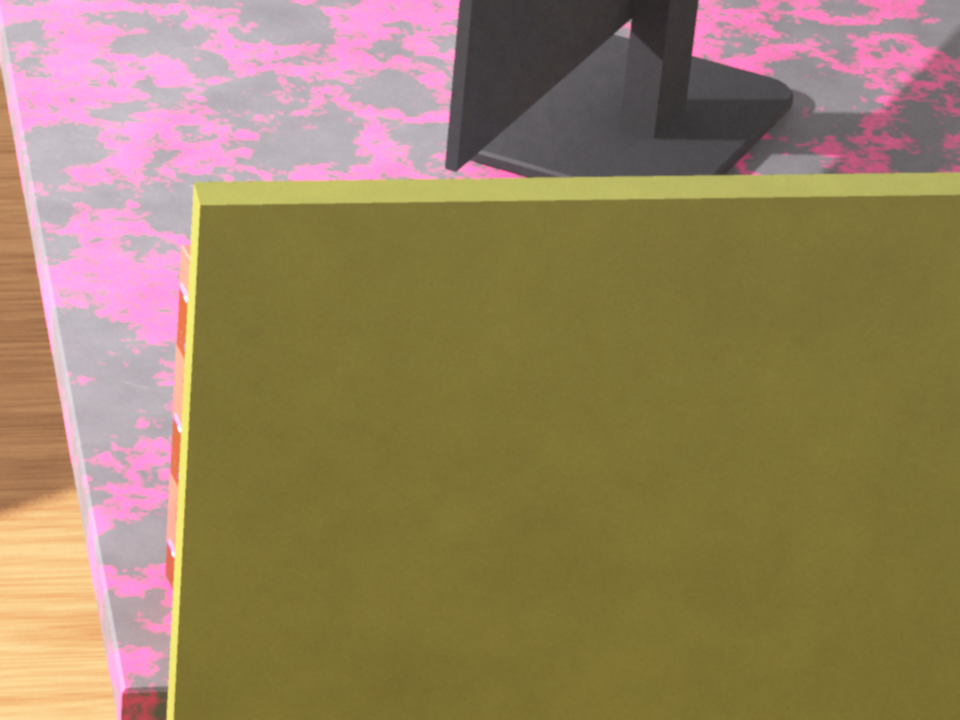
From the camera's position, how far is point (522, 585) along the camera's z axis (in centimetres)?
163.6

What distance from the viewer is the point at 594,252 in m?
1.559

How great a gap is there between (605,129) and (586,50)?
107mm

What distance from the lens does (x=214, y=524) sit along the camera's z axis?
1.591m

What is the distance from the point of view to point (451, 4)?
269.3 cm

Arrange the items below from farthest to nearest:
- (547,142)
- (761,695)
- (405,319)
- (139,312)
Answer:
(547,142) → (139,312) → (761,695) → (405,319)

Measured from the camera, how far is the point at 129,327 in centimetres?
225.5

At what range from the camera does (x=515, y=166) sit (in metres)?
2.466

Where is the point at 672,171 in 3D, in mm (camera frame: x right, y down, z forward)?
(125, -123, 2471)

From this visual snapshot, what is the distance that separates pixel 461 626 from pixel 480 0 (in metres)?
0.672

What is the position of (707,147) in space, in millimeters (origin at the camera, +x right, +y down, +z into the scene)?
(150, -140, 2506)

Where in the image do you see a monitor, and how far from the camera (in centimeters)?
(603, 96), 256.0 centimeters

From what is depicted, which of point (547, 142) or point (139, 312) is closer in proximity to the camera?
point (139, 312)

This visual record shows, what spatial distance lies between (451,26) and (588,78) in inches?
5.09

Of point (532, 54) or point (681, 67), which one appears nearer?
point (532, 54)

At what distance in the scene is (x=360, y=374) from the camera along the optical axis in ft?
5.142

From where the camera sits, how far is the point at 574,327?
1.575 meters

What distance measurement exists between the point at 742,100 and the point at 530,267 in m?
1.037
